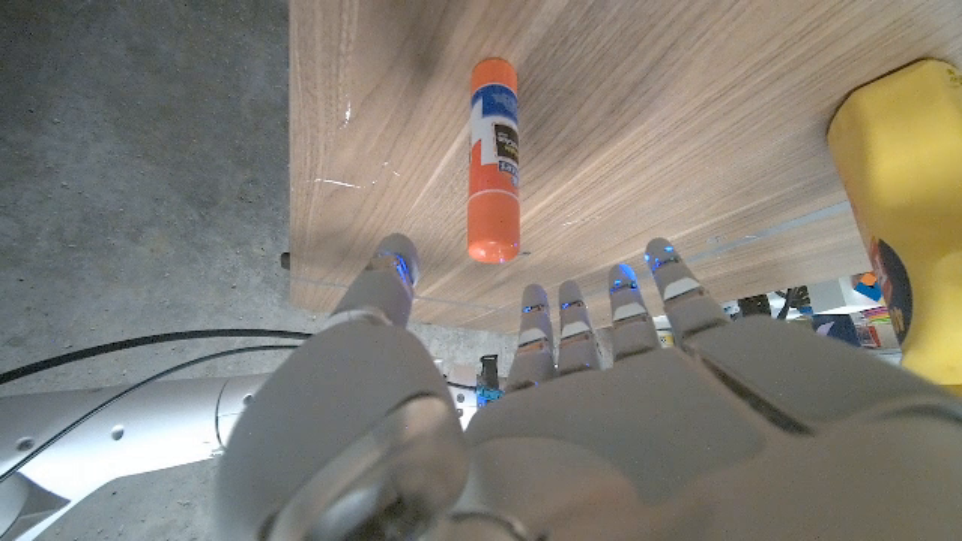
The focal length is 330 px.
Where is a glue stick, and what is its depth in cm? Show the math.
Pixel: (492, 173)
Endpoints: (493, 59), (493, 262)
Apparent span = 262 - 59 = 203 px
Physical span: about 10.6 cm
Depth = focal length * physical span / apparent span = 330 * 10.6 / 203 = 17.2 cm
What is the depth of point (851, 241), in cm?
38.9
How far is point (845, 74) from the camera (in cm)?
19.2
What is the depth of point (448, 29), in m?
0.172
